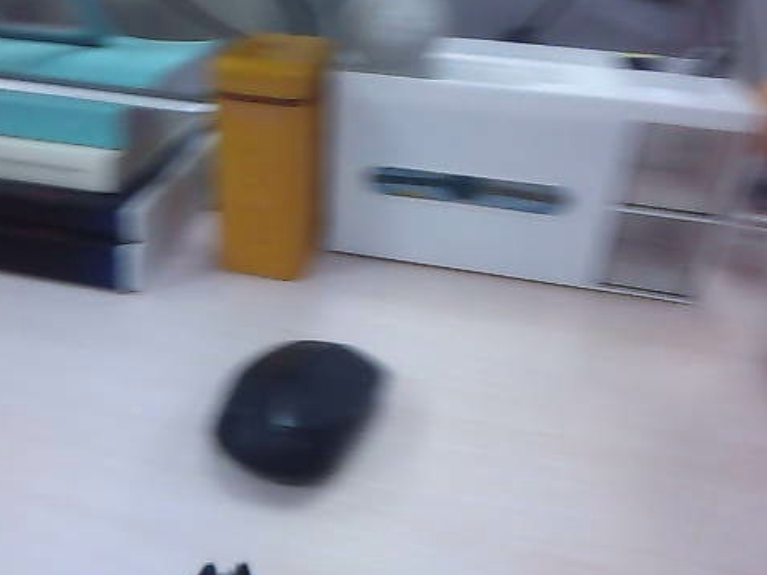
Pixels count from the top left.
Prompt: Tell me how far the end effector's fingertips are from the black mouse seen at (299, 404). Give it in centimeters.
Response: 21.4 centimeters.

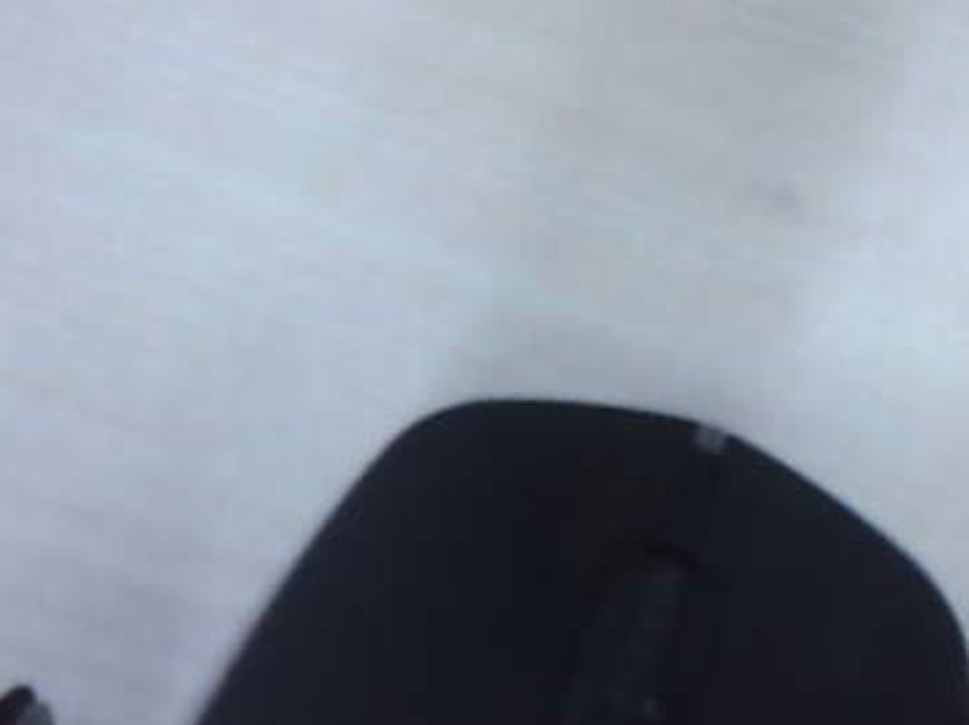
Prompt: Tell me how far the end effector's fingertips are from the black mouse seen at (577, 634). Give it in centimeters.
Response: 0.7 centimeters.

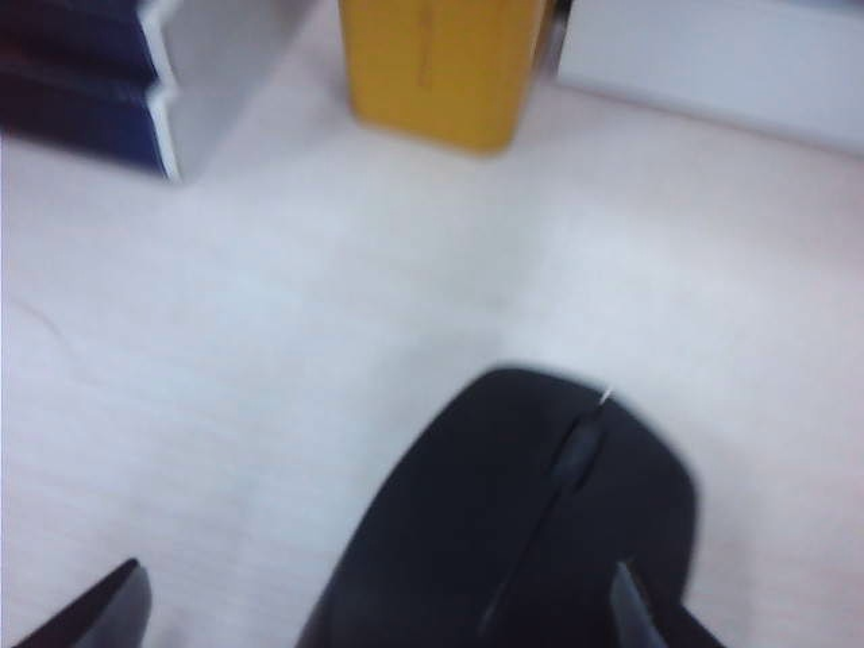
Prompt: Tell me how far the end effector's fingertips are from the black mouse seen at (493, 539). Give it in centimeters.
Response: 2.8 centimeters.

